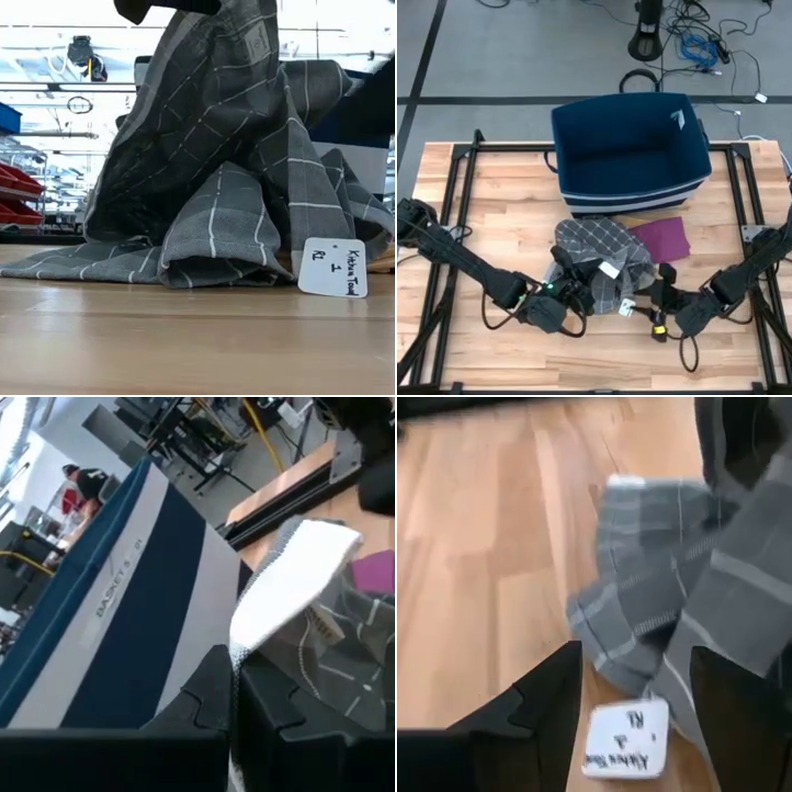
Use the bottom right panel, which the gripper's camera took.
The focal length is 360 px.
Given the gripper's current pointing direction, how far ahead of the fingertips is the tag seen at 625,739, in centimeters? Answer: 3.6 cm
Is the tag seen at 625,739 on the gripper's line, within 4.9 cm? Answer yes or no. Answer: no
